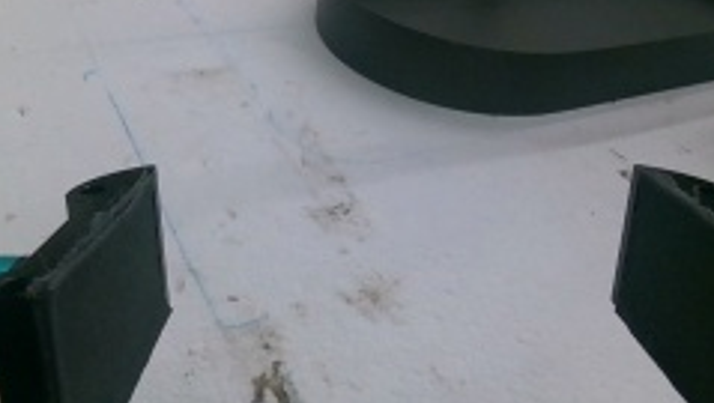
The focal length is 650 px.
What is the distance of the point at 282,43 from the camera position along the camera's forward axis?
0.305 metres

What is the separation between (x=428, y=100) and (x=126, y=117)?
0.404 ft

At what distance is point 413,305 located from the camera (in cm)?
19.2

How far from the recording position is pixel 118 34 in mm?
293

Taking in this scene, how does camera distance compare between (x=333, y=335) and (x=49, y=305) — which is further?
(x=333, y=335)

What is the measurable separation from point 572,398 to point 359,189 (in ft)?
0.318

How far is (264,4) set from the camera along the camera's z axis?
1.098ft

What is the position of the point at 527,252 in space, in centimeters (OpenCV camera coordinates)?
(5.6, 1.7, 21.6)

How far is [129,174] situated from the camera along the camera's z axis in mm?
99

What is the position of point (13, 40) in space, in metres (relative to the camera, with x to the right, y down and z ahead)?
(-0.150, -0.071, 0.277)

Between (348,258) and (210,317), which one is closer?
(210,317)

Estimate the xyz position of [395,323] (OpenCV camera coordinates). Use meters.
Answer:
(0.011, 0.035, 0.186)

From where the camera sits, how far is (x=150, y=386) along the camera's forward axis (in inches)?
6.29

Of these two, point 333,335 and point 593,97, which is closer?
point 333,335

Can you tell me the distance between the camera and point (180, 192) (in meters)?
0.216

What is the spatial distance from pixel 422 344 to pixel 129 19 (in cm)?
21.7

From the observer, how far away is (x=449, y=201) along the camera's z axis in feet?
0.757

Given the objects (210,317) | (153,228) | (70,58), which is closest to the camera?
(153,228)

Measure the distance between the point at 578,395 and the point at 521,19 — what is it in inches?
9.39

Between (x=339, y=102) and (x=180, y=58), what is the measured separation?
2.93 inches

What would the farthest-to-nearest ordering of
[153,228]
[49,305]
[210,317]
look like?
[210,317], [153,228], [49,305]

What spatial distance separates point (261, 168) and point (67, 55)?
4.44 inches

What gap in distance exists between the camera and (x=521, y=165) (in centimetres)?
25.3
